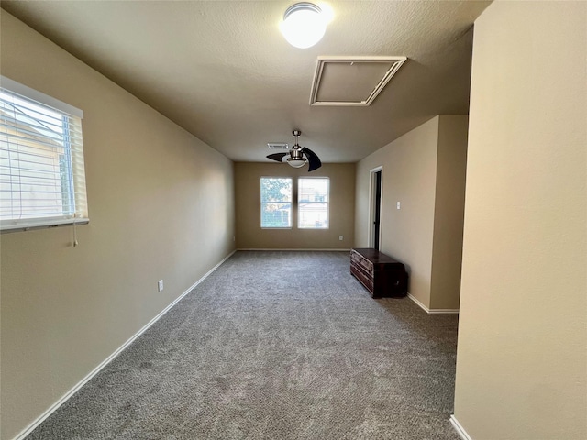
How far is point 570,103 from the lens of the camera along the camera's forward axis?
850mm

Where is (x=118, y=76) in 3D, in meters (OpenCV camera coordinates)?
(-1.44, -1.18, 1.94)

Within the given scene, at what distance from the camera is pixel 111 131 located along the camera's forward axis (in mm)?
2014

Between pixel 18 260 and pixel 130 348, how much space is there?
1260 millimetres

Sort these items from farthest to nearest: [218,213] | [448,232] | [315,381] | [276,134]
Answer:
[218,213] > [276,134] > [448,232] > [315,381]

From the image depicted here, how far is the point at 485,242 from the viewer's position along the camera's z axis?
1.23m

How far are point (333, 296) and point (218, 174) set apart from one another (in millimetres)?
3376

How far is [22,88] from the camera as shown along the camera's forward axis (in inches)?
52.5

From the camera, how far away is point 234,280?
411cm

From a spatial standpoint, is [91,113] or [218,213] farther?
[218,213]

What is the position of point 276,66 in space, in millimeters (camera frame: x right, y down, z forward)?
(-127, -1153, 1764)

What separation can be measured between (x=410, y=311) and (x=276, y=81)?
3.01 meters

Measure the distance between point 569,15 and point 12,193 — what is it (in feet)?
8.80

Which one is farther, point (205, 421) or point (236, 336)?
point (236, 336)

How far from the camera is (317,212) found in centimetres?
665

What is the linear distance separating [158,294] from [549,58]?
3485 millimetres

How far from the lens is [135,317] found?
2.34m

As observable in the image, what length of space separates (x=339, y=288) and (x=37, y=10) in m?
3.95

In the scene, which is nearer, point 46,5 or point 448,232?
point 46,5

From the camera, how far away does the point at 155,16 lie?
1.29 metres

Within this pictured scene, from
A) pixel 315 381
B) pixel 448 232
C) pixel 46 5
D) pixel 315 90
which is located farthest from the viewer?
pixel 448 232

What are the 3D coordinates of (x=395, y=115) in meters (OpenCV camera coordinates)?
(1.20, -1.23, 2.77)

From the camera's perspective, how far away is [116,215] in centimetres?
208
